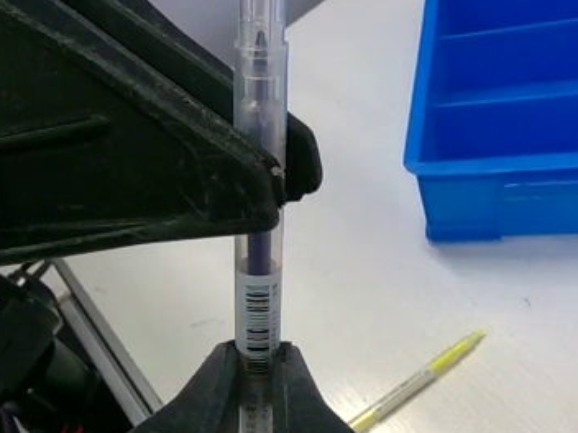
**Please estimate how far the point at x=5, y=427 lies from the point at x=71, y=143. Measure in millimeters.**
446 millimetres

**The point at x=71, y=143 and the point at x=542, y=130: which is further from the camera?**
the point at x=542, y=130

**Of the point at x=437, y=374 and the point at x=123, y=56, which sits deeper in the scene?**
the point at x=437, y=374

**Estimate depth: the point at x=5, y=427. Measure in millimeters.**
492 millimetres

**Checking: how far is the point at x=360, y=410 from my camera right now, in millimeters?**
418 millimetres

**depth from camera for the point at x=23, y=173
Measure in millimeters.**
134 millimetres

